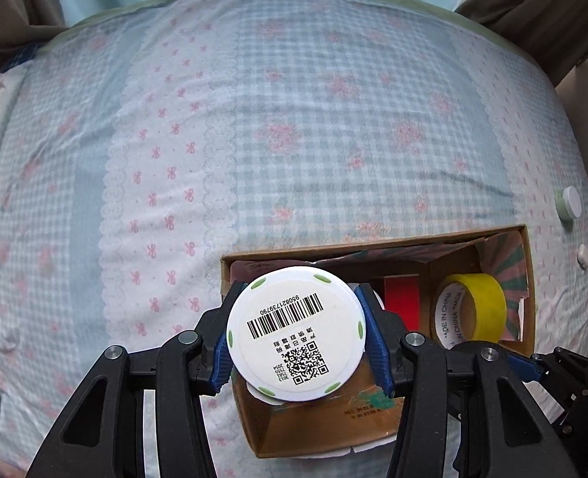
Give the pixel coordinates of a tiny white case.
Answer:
(583,255)

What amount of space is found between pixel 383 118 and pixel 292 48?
0.175 m

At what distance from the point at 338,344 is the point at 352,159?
261 mm

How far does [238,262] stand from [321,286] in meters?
0.115

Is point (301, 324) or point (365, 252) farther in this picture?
point (365, 252)

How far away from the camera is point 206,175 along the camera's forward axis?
28.4 centimetres

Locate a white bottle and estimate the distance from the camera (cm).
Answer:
[296, 339], 7.8 cm

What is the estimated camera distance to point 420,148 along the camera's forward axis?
31.0 cm

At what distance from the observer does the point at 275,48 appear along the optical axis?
0.315 metres

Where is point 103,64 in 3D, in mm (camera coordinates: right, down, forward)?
(-341, -295, 289)

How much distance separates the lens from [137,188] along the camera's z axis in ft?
0.899

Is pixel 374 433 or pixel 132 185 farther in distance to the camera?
pixel 132 185

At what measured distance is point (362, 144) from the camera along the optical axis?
303 millimetres

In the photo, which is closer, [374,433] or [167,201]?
[374,433]

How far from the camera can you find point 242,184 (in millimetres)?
286

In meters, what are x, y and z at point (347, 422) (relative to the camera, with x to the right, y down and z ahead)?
(0.047, 0.172, 0.197)

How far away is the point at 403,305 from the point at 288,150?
215 millimetres

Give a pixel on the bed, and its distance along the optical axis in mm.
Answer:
(302, 140), 298 mm

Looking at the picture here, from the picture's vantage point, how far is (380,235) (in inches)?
11.48

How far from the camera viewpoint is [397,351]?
0.242 feet
